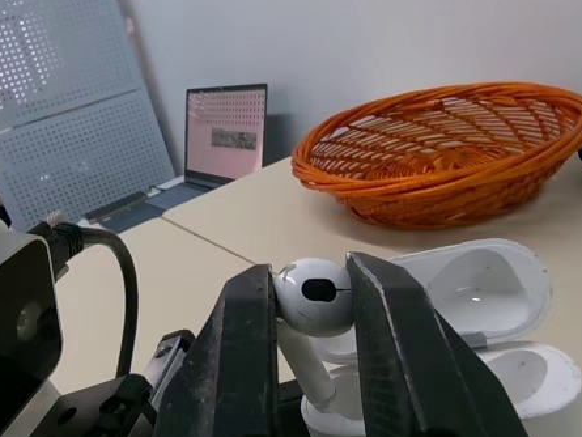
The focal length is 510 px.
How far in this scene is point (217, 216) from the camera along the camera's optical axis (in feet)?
2.019

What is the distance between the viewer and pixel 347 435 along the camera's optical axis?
0.113m

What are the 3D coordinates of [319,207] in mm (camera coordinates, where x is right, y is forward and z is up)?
(32, 578, 12)

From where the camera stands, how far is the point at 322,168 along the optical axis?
59.8 cm

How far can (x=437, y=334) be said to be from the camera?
7.1 cm

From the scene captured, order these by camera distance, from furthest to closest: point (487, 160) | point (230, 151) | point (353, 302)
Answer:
point (230, 151)
point (487, 160)
point (353, 302)

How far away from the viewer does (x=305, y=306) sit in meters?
0.094

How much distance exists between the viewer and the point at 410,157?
61.3 cm

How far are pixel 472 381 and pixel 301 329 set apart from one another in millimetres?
37

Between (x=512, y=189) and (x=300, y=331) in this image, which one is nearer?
(x=300, y=331)

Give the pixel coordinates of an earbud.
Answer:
[308,293]

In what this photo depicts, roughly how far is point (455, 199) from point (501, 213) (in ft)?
0.217

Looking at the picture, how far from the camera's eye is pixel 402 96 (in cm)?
64.1

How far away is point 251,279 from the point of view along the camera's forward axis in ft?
0.281

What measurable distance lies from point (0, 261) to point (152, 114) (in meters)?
1.411

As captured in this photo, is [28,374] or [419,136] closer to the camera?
[28,374]

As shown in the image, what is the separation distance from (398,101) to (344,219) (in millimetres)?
193

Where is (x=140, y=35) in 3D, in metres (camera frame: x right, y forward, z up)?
(-0.399, 1.341, 0.483)
